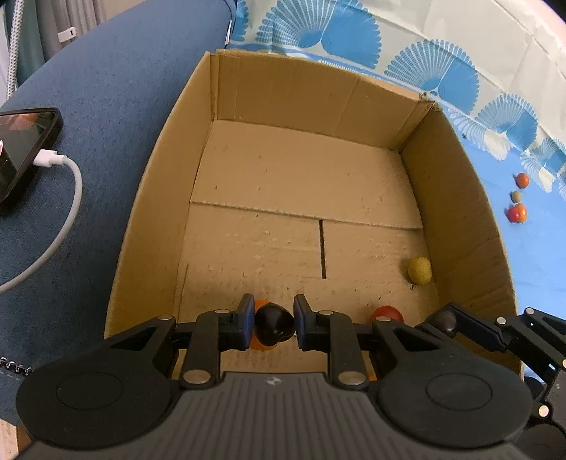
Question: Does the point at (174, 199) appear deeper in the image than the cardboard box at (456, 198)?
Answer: No

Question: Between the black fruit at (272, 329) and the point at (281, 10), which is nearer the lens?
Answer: black fruit at (272, 329)

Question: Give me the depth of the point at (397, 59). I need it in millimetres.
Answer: 435

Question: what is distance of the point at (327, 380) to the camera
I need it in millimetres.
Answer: 59

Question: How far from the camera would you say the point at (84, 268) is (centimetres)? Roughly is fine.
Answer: 13

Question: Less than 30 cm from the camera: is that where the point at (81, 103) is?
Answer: Yes

